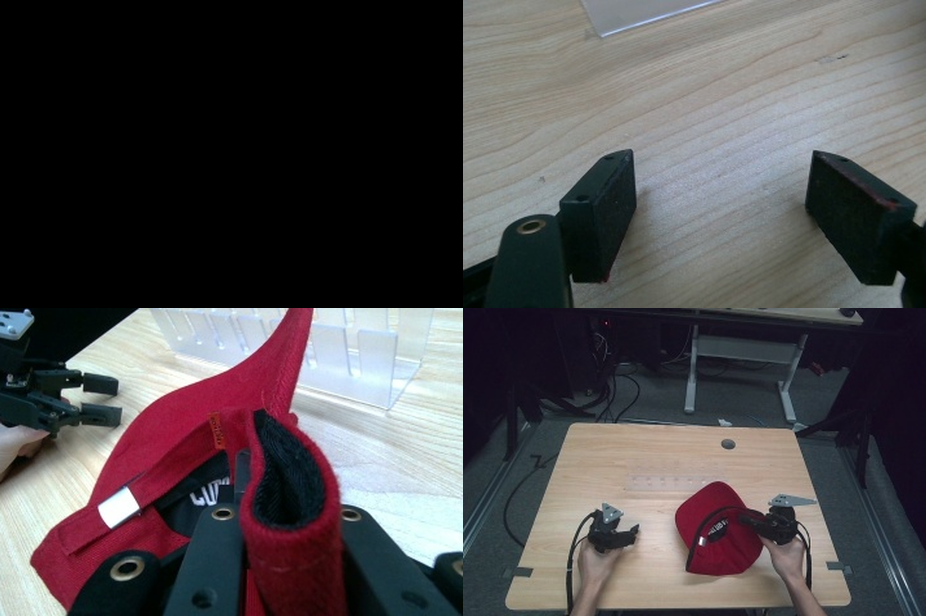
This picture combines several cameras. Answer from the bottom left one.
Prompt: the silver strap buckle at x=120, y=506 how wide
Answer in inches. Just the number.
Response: 1.1

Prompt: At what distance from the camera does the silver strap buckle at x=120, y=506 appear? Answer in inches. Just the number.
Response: 8.4

